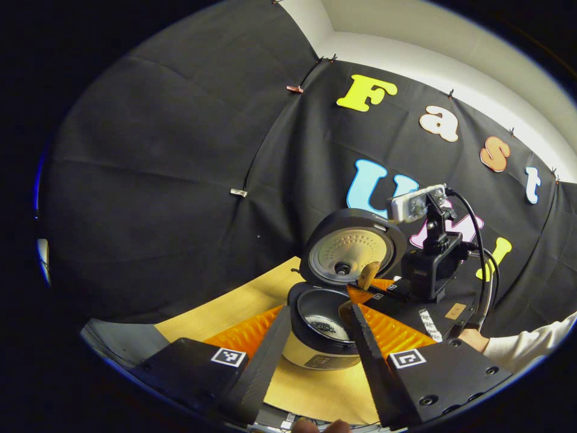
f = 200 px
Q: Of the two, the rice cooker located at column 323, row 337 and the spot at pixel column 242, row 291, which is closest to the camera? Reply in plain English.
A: Comparing the rice cooker located at column 323, row 337 and the spot at pixel column 242, row 291, the smaller distance from the camera belongs to the rice cooker located at column 323, row 337.
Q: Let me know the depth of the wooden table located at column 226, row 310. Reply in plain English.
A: The wooden table located at column 226, row 310 has a depth from the camera of 45.2 cm.
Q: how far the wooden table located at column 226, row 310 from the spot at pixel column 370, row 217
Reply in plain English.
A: The Euclidean distance from the wooden table located at column 226, row 310 to the spot at pixel column 370, row 217 measures 45.1 cm.
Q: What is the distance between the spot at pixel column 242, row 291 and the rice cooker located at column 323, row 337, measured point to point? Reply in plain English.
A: Measured in 3D, the distance from the spot at pixel column 242, row 291 to the rice cooker located at column 323, row 337 is 35.0 cm.
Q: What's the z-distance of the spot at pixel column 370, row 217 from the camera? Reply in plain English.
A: The range from the camera to the spot at pixel column 370, row 217 is 35.8 cm.
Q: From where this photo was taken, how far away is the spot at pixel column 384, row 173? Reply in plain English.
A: From the viewpoint of this photo, the spot at pixel column 384, row 173 is 83.6 cm away.
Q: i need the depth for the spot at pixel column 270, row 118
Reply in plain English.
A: The range from the camera to the spot at pixel column 270, row 118 is 92.7 cm.
